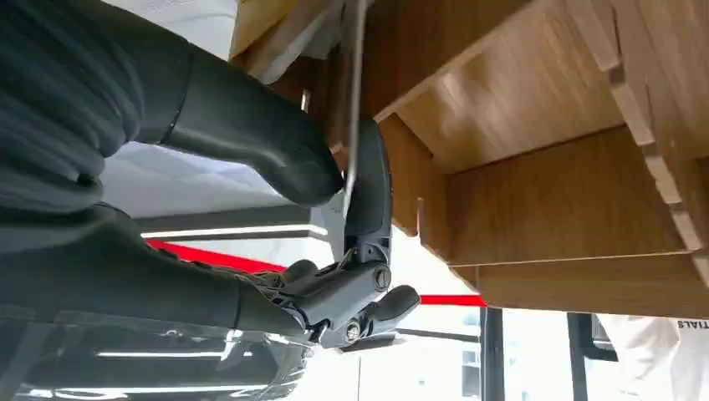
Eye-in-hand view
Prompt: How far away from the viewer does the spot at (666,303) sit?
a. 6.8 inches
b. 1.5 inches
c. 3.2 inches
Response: a

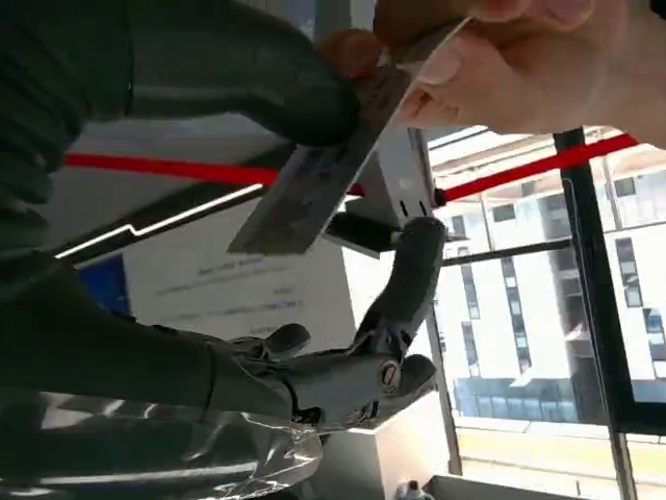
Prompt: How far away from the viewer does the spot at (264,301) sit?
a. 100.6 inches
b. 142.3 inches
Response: b

